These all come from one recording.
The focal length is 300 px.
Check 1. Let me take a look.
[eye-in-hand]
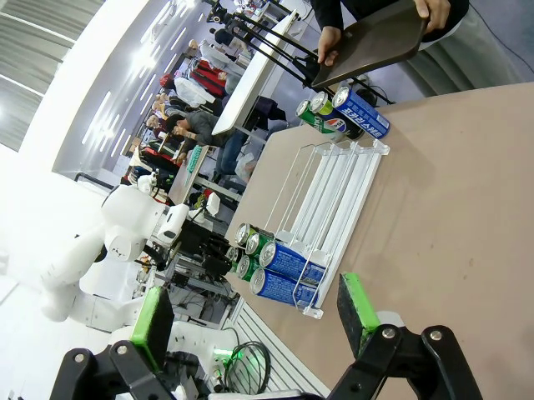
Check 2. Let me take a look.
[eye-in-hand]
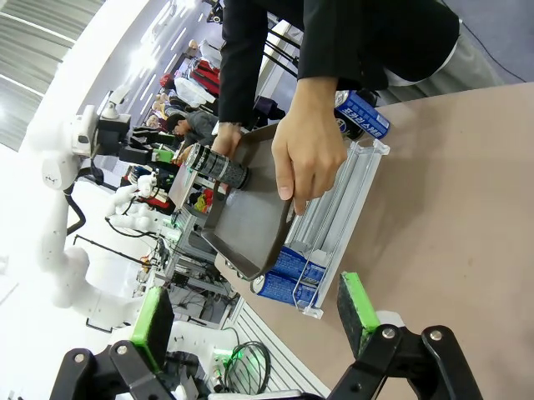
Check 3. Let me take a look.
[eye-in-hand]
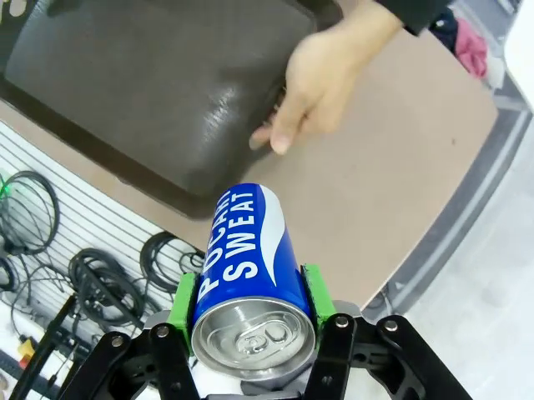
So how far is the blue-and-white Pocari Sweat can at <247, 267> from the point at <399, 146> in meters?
0.49 meters
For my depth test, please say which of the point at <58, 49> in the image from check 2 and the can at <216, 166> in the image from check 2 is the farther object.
the point at <58, 49> in the image from check 2
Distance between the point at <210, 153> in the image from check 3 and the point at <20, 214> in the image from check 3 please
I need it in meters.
0.70 meters
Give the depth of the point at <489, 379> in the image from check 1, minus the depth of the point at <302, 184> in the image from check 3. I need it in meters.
-0.28 meters
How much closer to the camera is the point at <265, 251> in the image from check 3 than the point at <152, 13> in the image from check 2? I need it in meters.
3.26 meters
